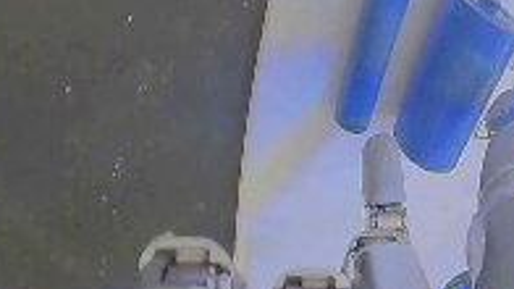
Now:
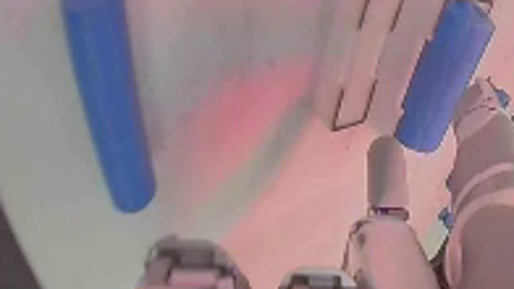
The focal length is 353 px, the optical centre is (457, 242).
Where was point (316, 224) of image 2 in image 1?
[425, 217]
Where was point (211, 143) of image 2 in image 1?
[396, 113]
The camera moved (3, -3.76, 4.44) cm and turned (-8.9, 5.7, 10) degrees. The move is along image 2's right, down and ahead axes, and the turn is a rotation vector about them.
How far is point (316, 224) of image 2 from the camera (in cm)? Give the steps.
Match in image 1: (425, 217)
Lens distortion: too large to triangulate
Depth: about 19.7 cm
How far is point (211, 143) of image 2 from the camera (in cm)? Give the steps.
Match in image 1: (396, 113)
Lens distortion: too large to triangulate
Depth: about 10.1 cm
